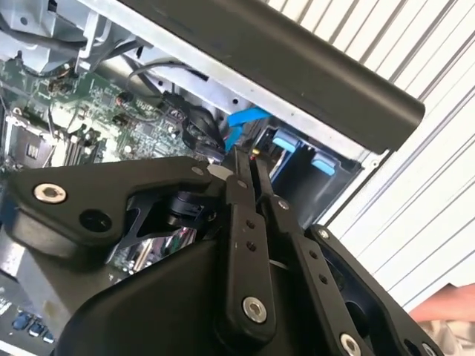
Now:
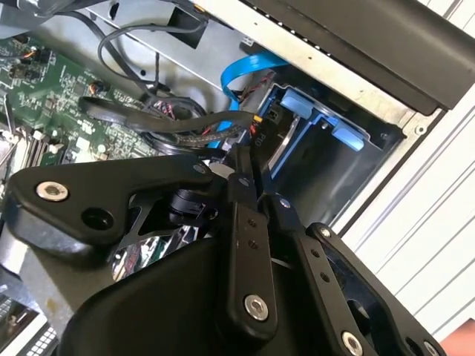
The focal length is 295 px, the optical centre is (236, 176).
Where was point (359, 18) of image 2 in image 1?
[328, 87]
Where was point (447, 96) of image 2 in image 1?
[392, 143]
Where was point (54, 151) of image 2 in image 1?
[88, 152]
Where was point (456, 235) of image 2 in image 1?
[432, 219]
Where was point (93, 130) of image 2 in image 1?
[119, 133]
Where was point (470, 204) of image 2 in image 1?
[445, 194]
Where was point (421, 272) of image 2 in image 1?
[402, 249]
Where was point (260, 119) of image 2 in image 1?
[258, 151]
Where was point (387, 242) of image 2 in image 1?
[372, 225]
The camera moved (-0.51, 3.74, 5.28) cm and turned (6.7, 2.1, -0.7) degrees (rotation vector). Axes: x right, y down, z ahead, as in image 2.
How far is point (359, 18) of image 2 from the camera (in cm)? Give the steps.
Match in image 1: (328, 87)
Lens distortion: small
Without the rotation = (328, 87) rotated by (-6.7, -2.1, 0.7) degrees = (315, 125)
Parallax in y = 125 - 18 = 107 px
Pixels from centre = 125 - 176 = -51 px
Depth = (focal length · move down - pixels from centre · move ahead) / parallax = (295 · 3.74 - (-51) · 5.28) / 107 = (1103.3 - (-269.28)) / 107 = 1372.58 / 107 = 12.8 cm
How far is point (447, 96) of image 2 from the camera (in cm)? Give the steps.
Match in image 1: (392, 143)
Lens distortion: small
Without the rotation = (392, 143) rotated by (-6.7, -2.1, 0.7) degrees = (378, 180)
Parallax in y = 180 - 96 = 84 px
Pixels from centre = 180 - 176 = 4 px
Depth = (focal length · move down - pixels from centre · move ahead) / parallax = (295 · 3.74 - 4 · 5.28) / 84 = (1103.3 - 21.12) / 84 = 1082.18 / 84 = 12.9 cm
